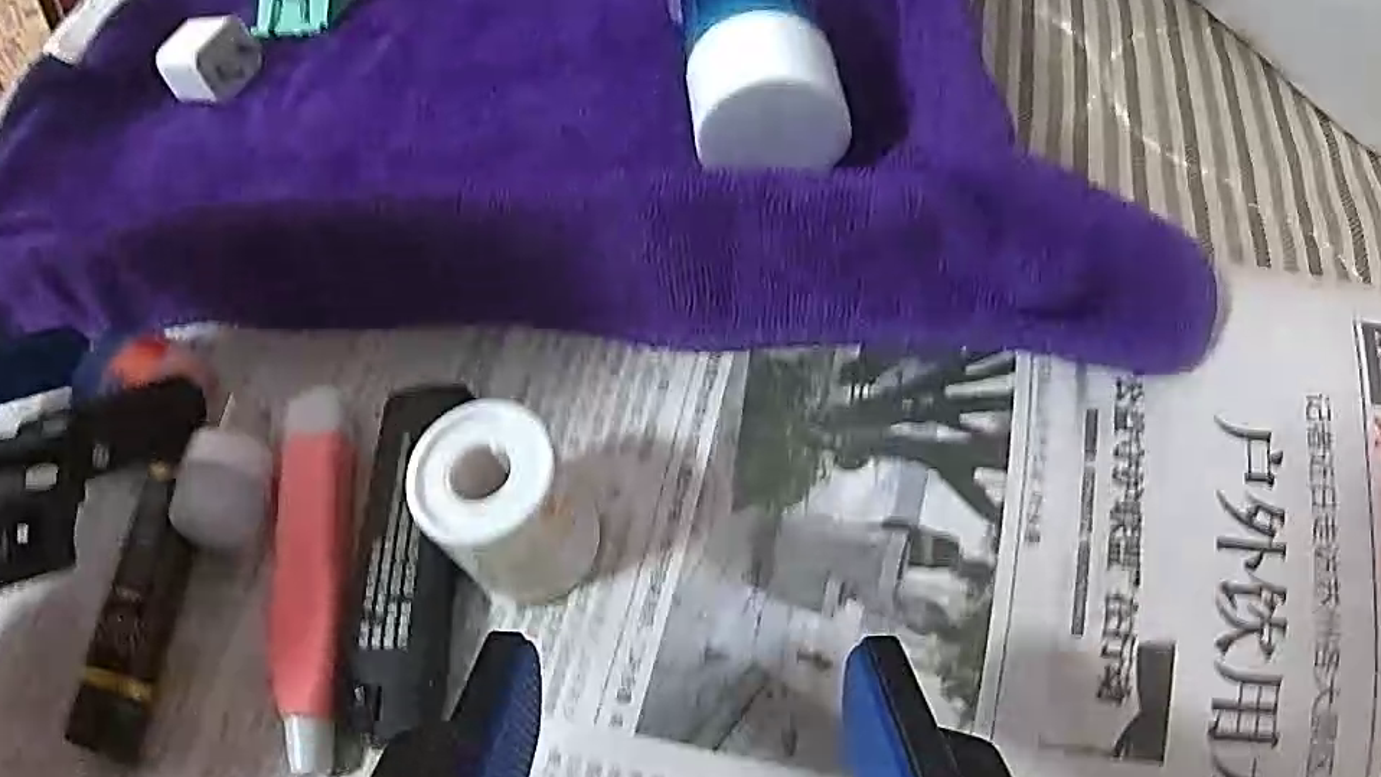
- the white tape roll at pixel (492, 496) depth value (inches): 6
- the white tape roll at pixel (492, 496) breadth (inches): 1
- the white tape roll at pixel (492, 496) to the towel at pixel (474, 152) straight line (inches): 5
